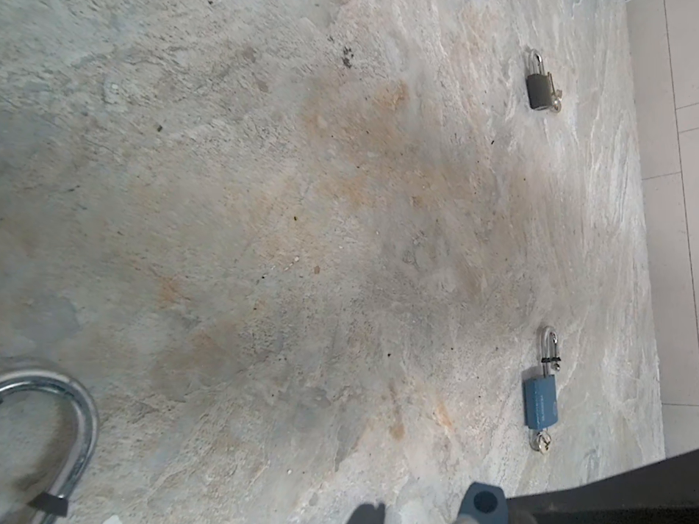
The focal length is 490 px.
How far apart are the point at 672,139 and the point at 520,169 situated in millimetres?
495

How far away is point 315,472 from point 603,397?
375mm

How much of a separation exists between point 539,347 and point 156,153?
318mm

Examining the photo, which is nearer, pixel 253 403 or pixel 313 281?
pixel 253 403

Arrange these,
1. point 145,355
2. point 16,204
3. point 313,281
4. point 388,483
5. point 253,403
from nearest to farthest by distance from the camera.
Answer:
point 16,204
point 145,355
point 253,403
point 313,281
point 388,483

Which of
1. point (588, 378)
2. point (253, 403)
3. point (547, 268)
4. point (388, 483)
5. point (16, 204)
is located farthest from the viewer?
point (588, 378)

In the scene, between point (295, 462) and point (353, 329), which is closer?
point (295, 462)

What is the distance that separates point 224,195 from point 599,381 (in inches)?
16.86

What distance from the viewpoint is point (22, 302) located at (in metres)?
0.17

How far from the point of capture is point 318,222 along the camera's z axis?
0.806ft

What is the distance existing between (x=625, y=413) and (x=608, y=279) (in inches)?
5.65

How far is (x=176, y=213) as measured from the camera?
0.20m

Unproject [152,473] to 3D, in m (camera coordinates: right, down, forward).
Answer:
(-0.064, 0.067, 0.187)

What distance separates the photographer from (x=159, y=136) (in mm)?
200

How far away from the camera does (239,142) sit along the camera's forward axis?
0.725 feet

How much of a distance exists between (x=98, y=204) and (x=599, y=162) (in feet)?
1.73

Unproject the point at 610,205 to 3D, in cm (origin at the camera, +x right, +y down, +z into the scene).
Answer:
(31.9, -6.3, 55.2)

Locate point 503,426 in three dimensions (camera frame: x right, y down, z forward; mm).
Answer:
(111, 111, 341)

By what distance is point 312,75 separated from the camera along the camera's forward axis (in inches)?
9.90

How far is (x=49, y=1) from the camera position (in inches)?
7.08

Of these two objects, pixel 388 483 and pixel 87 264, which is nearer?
pixel 87 264

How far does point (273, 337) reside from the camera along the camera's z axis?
0.22 meters

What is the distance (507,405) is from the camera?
1.140 feet
